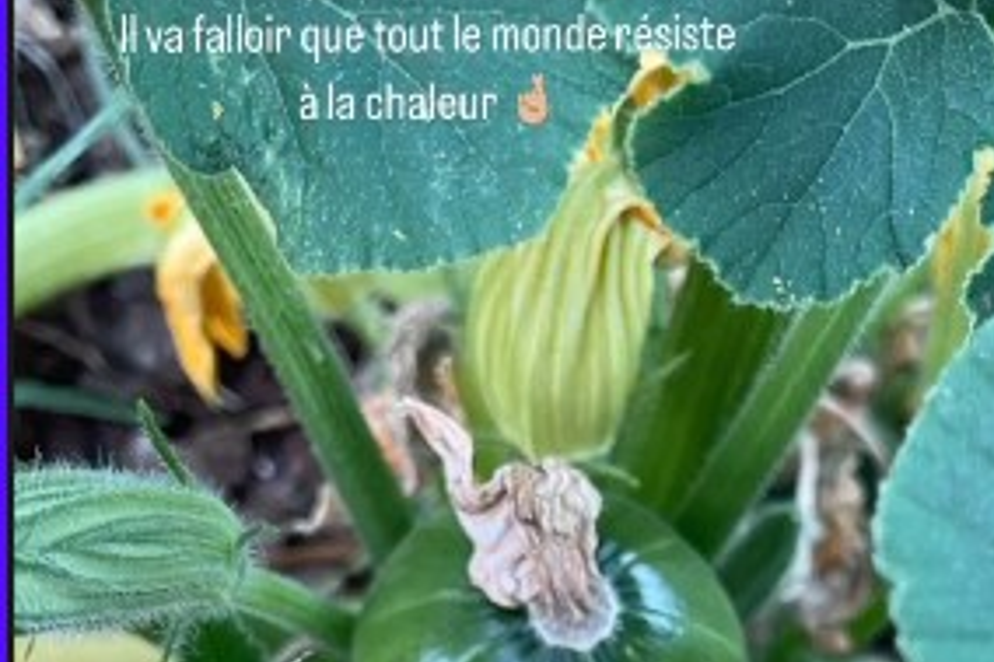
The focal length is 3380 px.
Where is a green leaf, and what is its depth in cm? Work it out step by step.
Pixel: (362, 155)
Edge pixels: (113, 36), (568, 155)
Size in pixels = √((568 − 113)² + (155 − 36)²) = 470 px
Actual size ≈ 9.1 cm
Depth = focal length × actual size / size in pixels = 3380 × 9.1 / 470 = 65.4 cm
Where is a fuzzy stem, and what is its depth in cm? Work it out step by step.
Pixel: (299, 355)
Edge pixels: (187, 169), (393, 544)
Size in pixels = √((393 − 187)² + (544 − 169)²) = 428 px
Actual size ≈ 9.4 cm
Depth = focal length × actual size / size in pixels = 3380 × 9.4 / 428 = 74.2 cm
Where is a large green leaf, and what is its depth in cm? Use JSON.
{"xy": [813, 113], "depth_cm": 66.0}
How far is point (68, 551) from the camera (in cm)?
65.5
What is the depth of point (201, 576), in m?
0.678
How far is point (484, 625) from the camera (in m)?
0.710
